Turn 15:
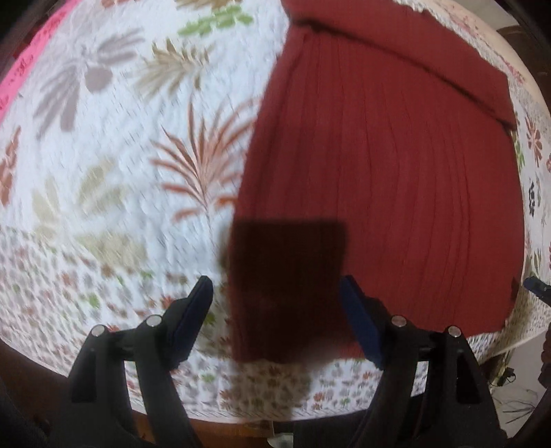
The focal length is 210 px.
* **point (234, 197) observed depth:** 13.4 cm
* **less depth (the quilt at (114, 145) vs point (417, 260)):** the quilt at (114, 145)
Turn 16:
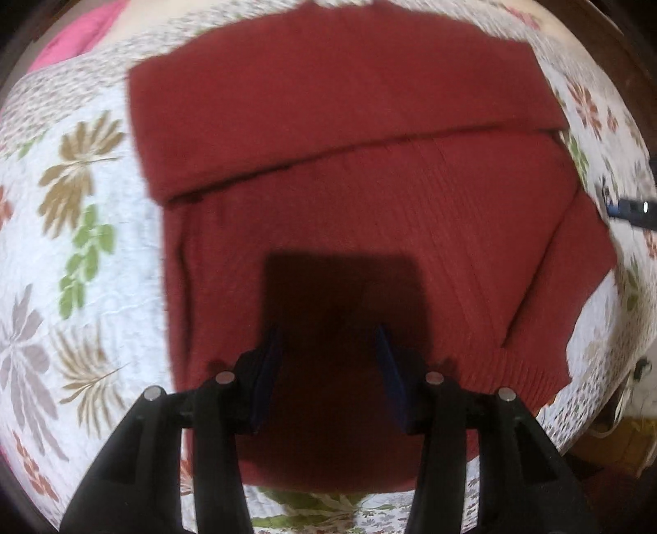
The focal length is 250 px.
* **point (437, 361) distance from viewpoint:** 14.5 cm
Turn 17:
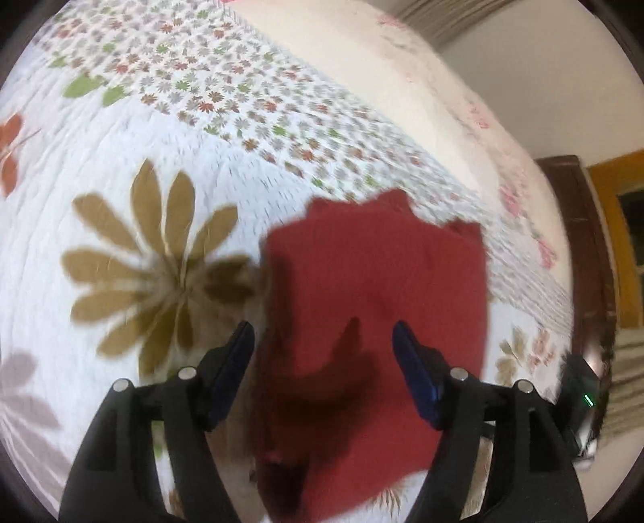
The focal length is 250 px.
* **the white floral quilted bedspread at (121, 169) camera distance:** 10.7 cm
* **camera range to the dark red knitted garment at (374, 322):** 17.8 cm
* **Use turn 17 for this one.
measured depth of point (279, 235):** 16.0 cm
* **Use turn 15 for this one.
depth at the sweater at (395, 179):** 14.6 cm
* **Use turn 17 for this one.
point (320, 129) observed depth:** 19.7 cm
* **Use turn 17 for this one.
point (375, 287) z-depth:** 18.2 cm
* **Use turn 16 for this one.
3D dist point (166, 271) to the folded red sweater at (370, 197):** 13.9 cm
